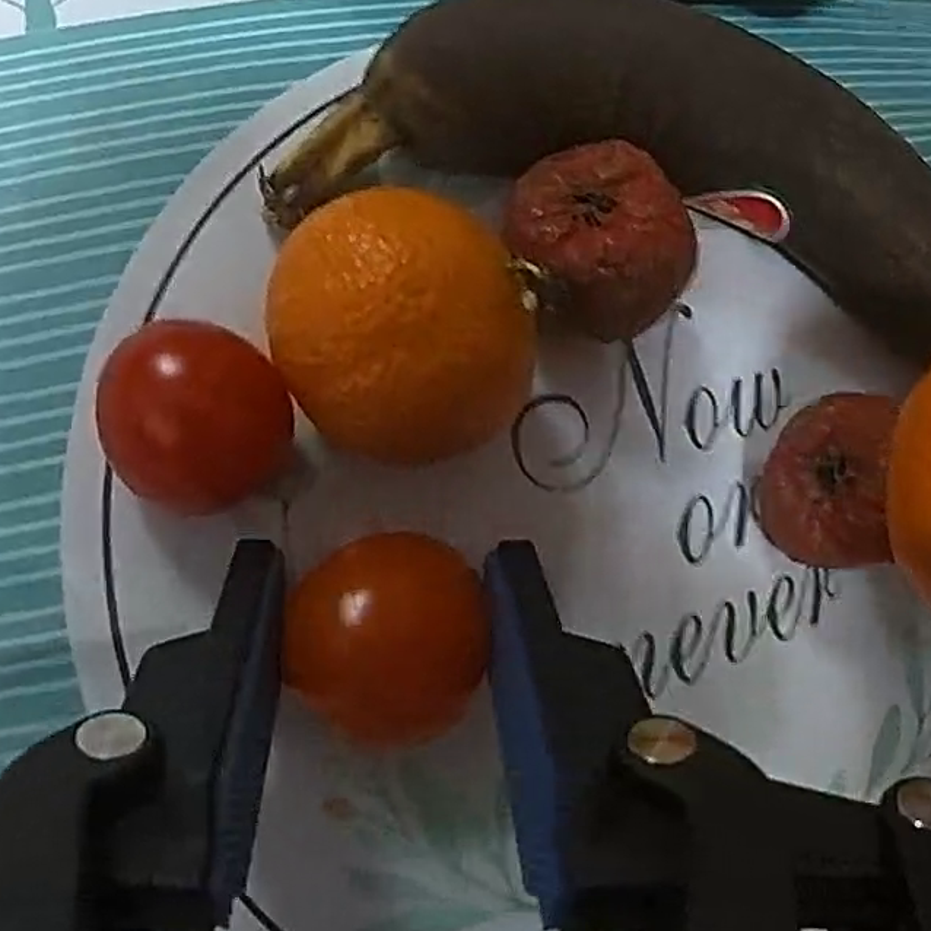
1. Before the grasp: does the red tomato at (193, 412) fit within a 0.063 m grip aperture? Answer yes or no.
Yes
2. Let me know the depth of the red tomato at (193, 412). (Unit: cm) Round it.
It's 11 cm away.
